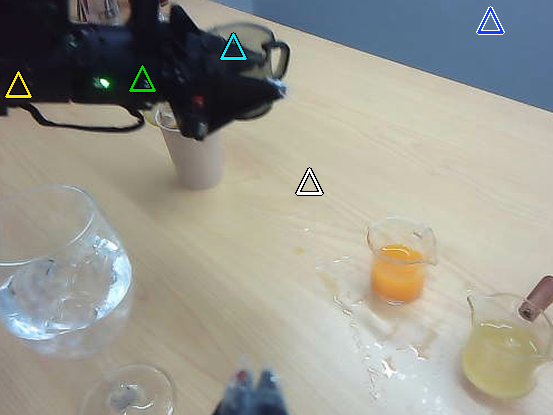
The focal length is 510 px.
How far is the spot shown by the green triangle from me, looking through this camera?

357 millimetres

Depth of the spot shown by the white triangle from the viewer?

620 millimetres

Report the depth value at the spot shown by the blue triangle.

1271 millimetres

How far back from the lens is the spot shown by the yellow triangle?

330 millimetres

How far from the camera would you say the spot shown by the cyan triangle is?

410 millimetres

